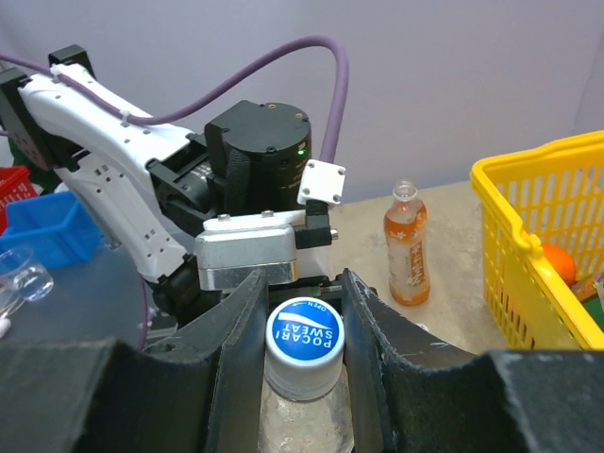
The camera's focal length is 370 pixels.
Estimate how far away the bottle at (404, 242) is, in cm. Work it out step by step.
True size ≈ 5.3 cm
Edge pixels: (386, 243), (425, 241)
Apparent size = √((425 - 386)² + (243 - 241)²) = 39 px
Depth = focal length · true size / apparent size = 370 · 5.3 / 39 = 50.3 cm
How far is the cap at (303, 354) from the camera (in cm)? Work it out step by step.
True size ≈ 3.6 cm
Edge pixels: (302, 400), (306, 298)
Apparent size = √((306 - 302)² + (400 - 298)²) = 102 px
Depth = focal length · true size / apparent size = 370 · 3.6 / 102 = 13.1 cm
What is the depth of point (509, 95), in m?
0.714
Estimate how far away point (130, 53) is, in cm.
63.2
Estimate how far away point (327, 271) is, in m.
0.216
